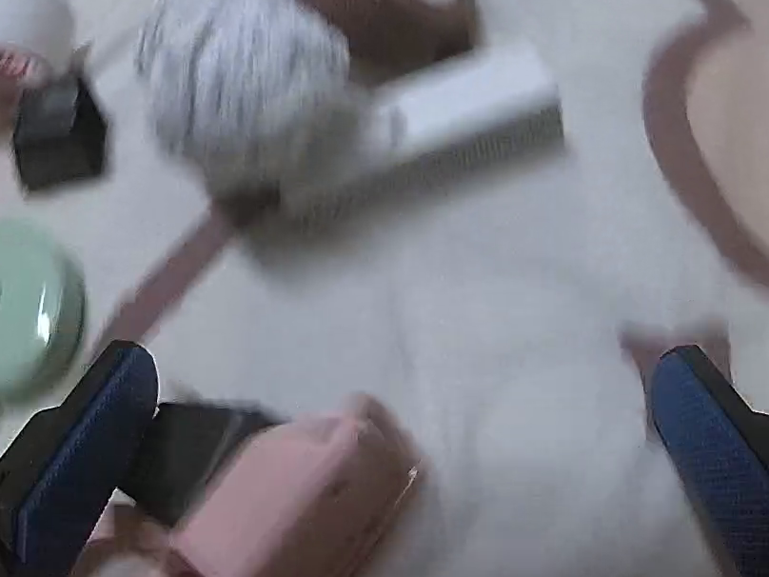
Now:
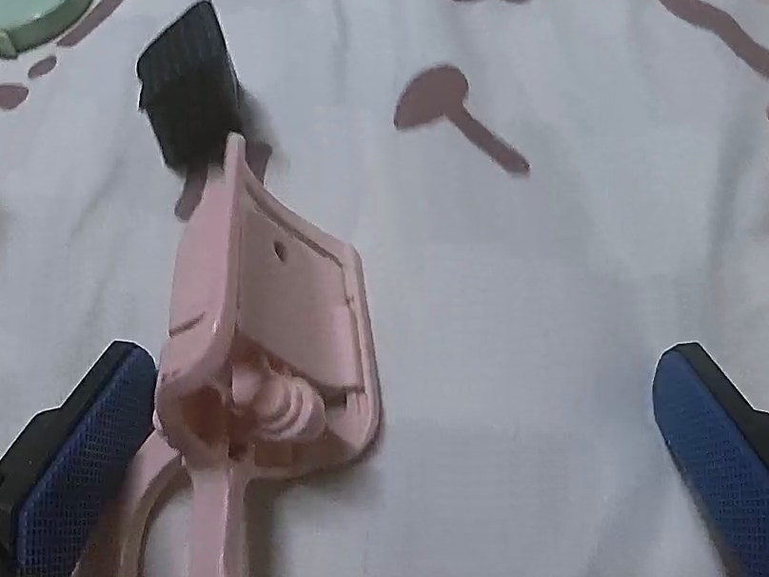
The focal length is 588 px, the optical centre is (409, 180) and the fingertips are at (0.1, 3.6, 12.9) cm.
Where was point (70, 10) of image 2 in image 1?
[54, 358]
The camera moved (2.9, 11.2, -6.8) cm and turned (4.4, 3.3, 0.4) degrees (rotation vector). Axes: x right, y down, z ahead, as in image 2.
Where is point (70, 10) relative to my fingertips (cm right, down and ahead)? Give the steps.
Same point in image 1: (54, 358)
Lens distortion: too large to triangulate
Estimated depth ≈ 17.8 cm
Right of the camera ≈ -12.1 cm
Down from the camera ≈ -6.1 cm
Offset = (right, down, depth) − fingertips = (-12.1, -6.1, 17.8) − (0.1, 3.6, 12.9) = (-12.2, -9.7, 4.9) cm
If I closed now, would that point be between the fingertips? no
